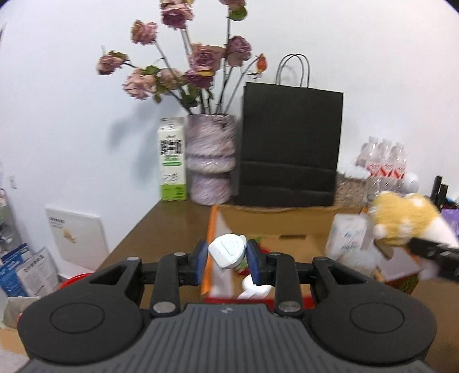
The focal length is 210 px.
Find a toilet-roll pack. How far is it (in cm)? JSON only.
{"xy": [348, 238], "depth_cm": 32.6}
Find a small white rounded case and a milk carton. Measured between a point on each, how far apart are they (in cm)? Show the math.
Small white rounded case: at (228, 250), depth: about 14.5 cm
Milk carton: at (171, 161), depth: about 57.3 cm
Gap in the image plane: about 20.0 cm
Depth gap = 57.3 - 14.5 = 42.8 cm
Distance = sqrt(gap in the image plane^2 + depth gap^2) = sqrt(20.0^2 + 42.8^2) = 47.2 cm
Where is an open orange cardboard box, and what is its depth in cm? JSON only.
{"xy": [211, 229], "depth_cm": 32.2}
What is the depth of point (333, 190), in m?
0.53
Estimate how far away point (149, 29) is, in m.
0.36
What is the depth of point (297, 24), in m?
0.48
